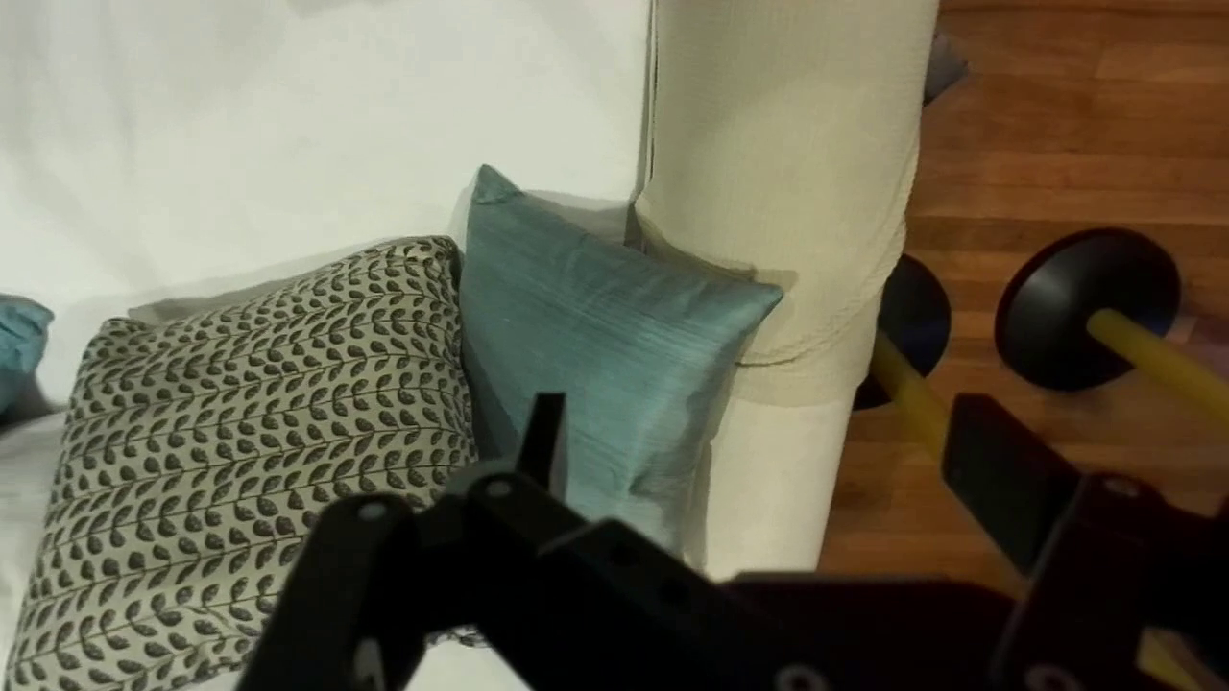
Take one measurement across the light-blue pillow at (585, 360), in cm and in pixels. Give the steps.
Actual size ~ 30.0 cm
Edge pixels: (461, 310), (712, 412)
Apparent size = sqrt((712 - 461)**2 + (412 - 310)**2) = 271 px
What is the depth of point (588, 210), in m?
0.824
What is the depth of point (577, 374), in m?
0.689
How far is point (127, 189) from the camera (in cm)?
80.1
